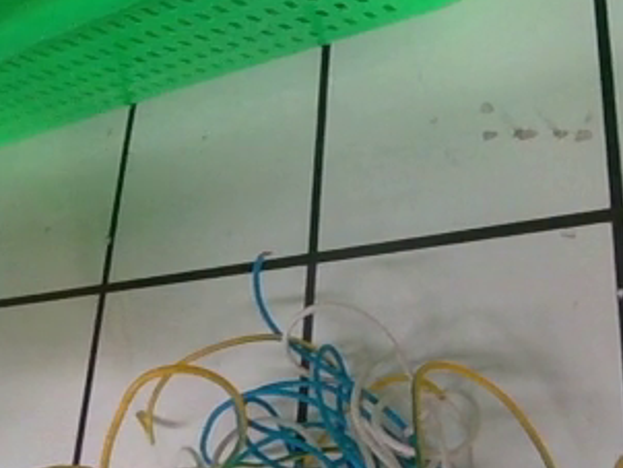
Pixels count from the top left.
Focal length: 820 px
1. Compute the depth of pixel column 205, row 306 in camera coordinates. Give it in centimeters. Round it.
about 29 centimeters
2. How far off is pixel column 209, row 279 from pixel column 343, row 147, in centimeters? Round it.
about 7 centimeters
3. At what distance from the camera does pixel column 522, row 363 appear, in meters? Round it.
about 0.22 meters
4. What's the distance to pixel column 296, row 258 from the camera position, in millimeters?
about 276 millimeters
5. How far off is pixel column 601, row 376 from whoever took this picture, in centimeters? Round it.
about 21 centimeters
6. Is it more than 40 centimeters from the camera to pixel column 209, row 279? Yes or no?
no
